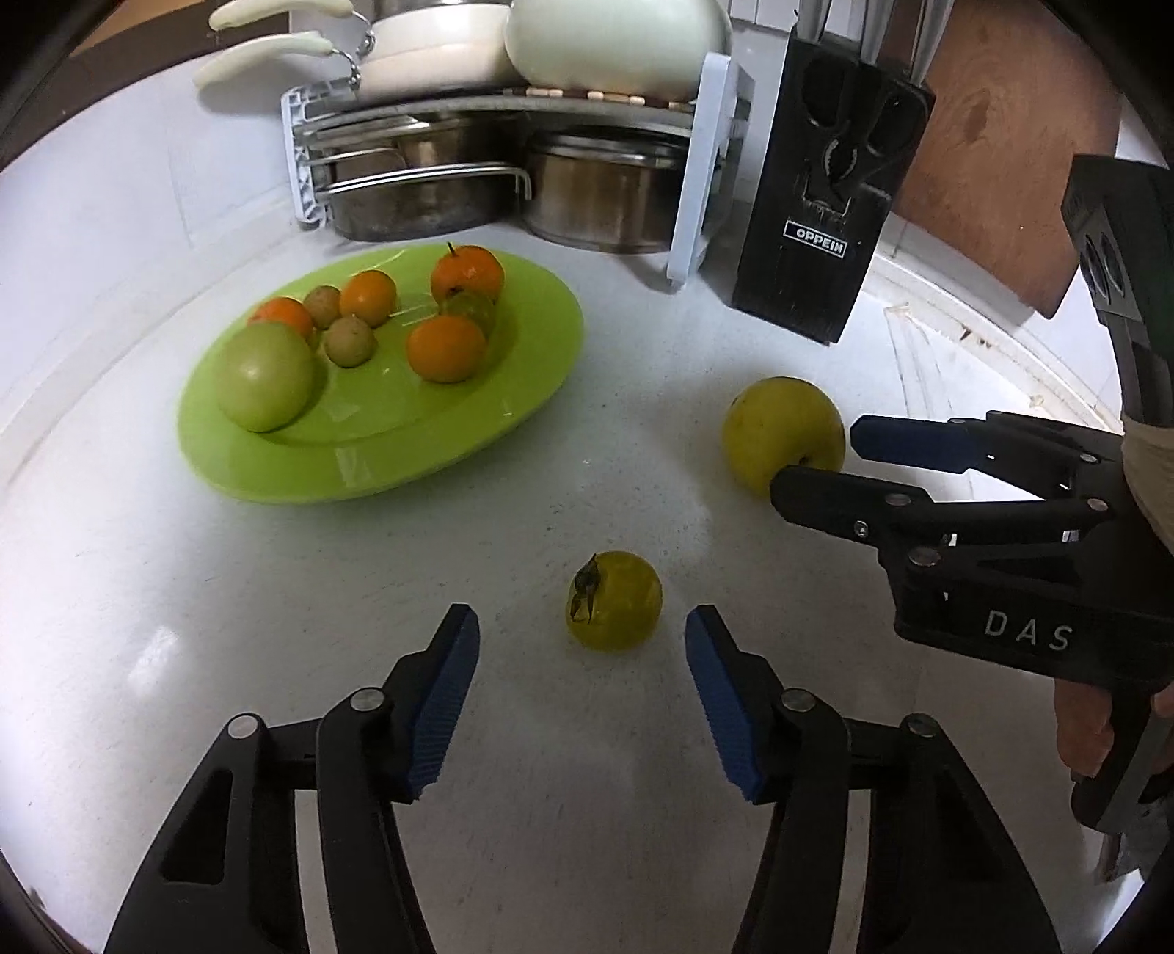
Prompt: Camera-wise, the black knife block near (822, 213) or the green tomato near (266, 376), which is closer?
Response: The green tomato is closest.

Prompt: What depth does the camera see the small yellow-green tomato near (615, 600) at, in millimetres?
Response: I'd estimate 122 mm.

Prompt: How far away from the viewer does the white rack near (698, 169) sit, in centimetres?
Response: It's about 20.1 cm away.

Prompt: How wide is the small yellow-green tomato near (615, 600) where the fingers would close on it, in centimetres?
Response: Roughly 2.8 cm.

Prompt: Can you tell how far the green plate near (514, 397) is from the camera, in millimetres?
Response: Approximately 181 mm.

